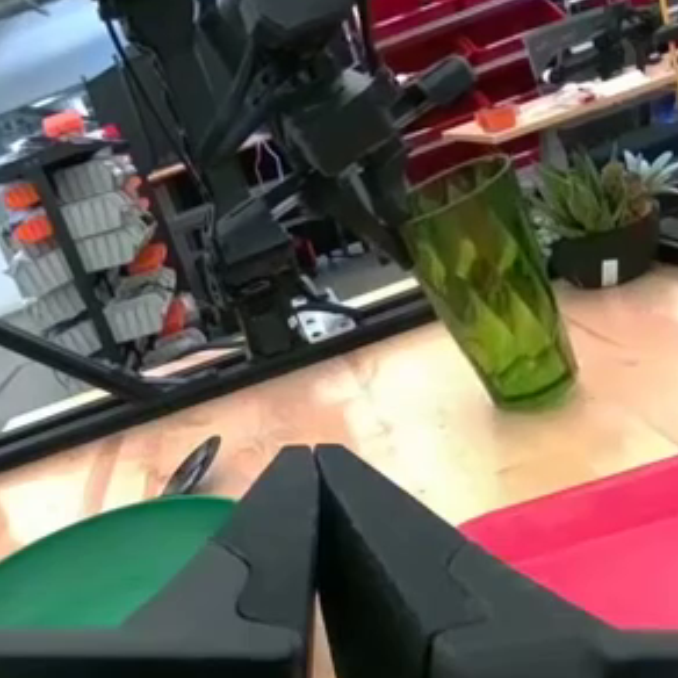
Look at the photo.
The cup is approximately 7.8 cm in width.
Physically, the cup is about 17.4 cm in length.
